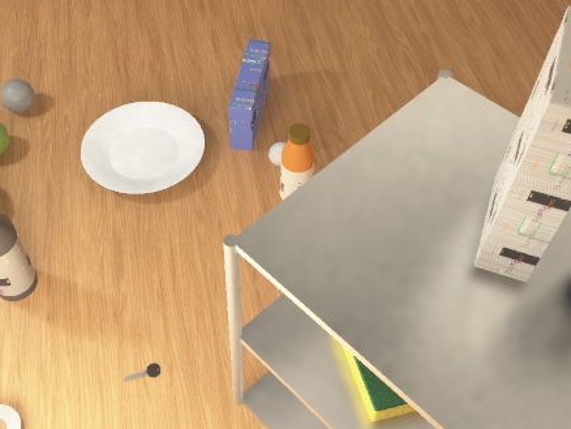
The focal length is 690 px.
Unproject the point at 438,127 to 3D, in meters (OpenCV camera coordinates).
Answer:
(0.149, -0.086, 0.696)

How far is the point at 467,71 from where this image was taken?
128.4cm

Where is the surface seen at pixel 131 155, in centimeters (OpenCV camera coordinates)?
(-25.7, -9.8, 113.4)

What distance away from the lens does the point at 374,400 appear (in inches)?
26.63

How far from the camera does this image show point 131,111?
1.18m

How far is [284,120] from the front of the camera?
1.20 metres

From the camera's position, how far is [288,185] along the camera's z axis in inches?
40.86

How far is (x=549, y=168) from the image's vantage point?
0.49 metres

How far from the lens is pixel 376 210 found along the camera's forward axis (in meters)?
0.63

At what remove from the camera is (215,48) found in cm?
130.5

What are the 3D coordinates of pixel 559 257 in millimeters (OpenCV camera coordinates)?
(229, 36, 609)

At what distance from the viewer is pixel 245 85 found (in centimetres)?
110.7
